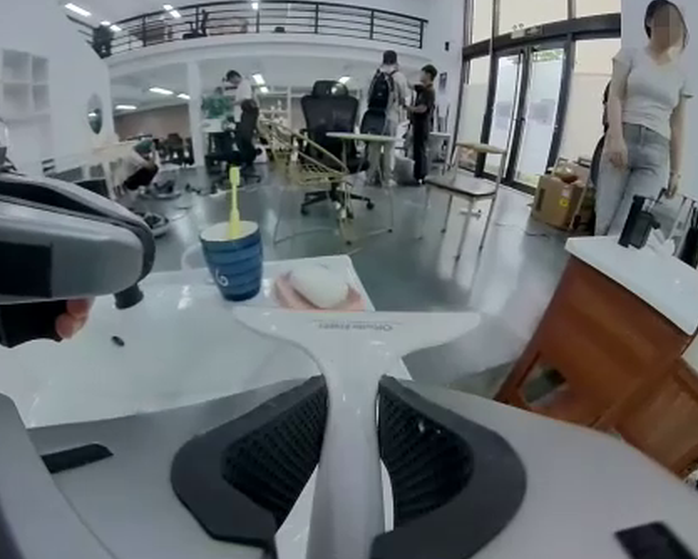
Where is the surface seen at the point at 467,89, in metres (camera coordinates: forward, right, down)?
(3.939, 2.373, -3.726)

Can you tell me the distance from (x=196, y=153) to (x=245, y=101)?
6.171ft

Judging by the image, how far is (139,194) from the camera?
8.494ft

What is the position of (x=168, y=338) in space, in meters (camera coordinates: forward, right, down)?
(0.264, -0.216, 0.074)

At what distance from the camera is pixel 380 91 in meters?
2.351

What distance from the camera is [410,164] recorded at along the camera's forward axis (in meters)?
3.074

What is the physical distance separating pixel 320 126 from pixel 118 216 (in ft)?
7.554

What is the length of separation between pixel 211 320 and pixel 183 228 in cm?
190.0

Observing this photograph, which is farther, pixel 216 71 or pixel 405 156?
pixel 216 71

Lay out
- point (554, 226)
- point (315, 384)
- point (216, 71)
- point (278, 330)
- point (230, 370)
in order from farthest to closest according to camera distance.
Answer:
point (216, 71), point (554, 226), point (230, 370), point (278, 330), point (315, 384)

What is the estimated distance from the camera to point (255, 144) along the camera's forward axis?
307.0cm

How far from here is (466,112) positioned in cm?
415.3

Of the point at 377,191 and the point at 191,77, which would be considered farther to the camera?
the point at 191,77

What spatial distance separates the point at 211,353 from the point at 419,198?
2715 mm

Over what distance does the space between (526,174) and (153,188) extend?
539.5cm

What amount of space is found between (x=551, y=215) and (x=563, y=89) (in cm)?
204.9

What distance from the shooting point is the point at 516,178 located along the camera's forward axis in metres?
3.462

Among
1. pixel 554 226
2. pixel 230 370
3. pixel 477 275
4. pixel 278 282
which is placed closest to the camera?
pixel 230 370

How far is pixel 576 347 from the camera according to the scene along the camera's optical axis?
0.577 m

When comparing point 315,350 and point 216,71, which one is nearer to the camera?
point 315,350

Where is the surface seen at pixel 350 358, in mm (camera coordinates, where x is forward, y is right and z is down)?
(119, 1, 38)

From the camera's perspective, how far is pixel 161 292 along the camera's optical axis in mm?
324

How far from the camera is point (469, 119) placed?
13.503 ft
